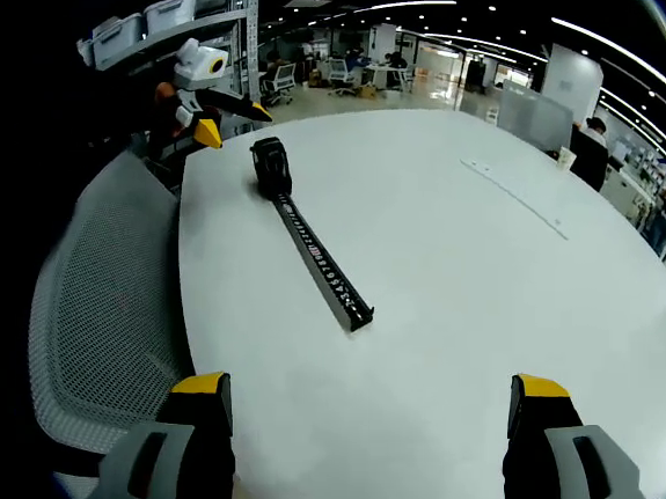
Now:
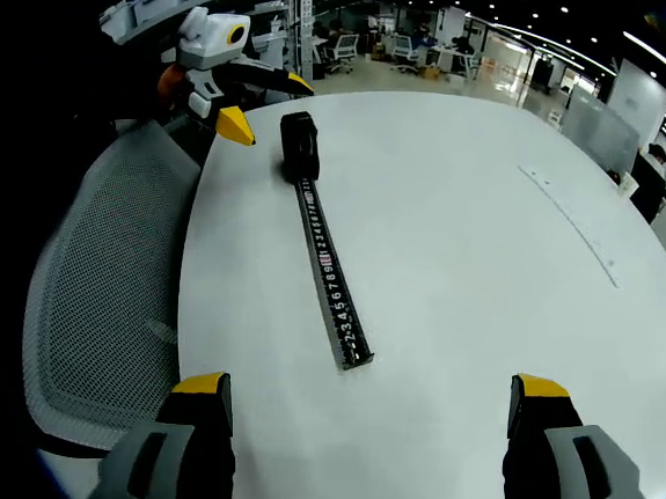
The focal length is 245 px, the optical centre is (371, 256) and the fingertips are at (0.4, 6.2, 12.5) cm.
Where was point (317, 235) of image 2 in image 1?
[303, 235]
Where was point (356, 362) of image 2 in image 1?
[361, 326]
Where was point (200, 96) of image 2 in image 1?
[186, 109]
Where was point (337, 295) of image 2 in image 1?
[333, 279]
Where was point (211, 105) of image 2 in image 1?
[193, 117]
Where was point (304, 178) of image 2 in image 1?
[279, 194]
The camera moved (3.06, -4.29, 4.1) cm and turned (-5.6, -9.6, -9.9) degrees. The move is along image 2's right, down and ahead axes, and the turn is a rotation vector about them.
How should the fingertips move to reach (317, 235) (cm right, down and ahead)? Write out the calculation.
Match in image 1: (303, 235)
Lens distortion: small
Without the rotation = (303, 235) rotated by (5.6, 9.6, 9.9) degrees = (351, 204)
Shift in x = 351 - 317 = 34 px
Pixels from centre = 351 - 371 = -20 px
Depth = (focal length * move right - pixels from centre * move ahead) / shift = (245 * 3.06 - (-20) * 4.1) / 34 = (749.7 - (-82)) / 34 = 831.7 / 34 = 24.5 cm
Right of the camera = (x - centre x) * depth / focal length = (317 - 371) * 24.5 / 245 = -5.4 cm
Down from the camera = (y - centre y) * depth / focal length = (235 - 256) * 24.5 / 245 = -2.1 cm
From the fingertips = (right, down, depth) - fingertips = (-5.4, -2.1, 24.5) - (0.4, 6.2, 12.5) = (-5.8, -8.3, 12.0) cm
Would the fingertips close on that exact spot? no
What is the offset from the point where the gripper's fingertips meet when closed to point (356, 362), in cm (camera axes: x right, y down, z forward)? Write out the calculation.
Match in image 1: (361, 326)
Lens distortion: too large to triangulate
Depth ≈ 17.6 cm
Right of the camera ≈ -1.2 cm
Down from the camera ≈ 8.2 cm
From the fingertips = (right, down, depth) - fingertips = (-1.2, 8.2, 17.6) - (0.4, 6.2, 12.5) = (-1.6, 2.0, 5.1) cm
Would the fingertips close on that exact spot? no
